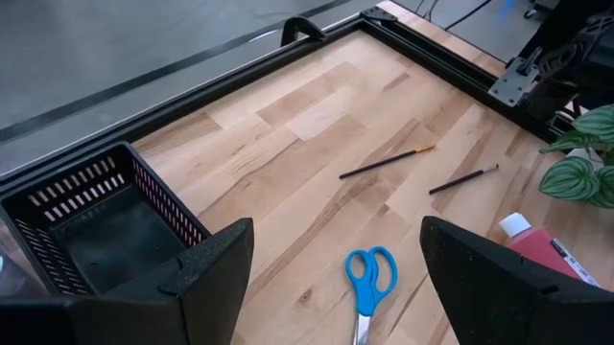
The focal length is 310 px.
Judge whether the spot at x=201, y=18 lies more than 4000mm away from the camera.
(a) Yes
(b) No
b
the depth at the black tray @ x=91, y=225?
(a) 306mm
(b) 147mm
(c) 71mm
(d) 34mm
a
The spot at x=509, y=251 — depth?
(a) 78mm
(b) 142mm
a
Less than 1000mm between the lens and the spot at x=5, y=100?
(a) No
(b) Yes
a
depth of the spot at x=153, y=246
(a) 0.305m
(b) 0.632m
a
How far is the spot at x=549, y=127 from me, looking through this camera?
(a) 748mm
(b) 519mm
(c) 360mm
b
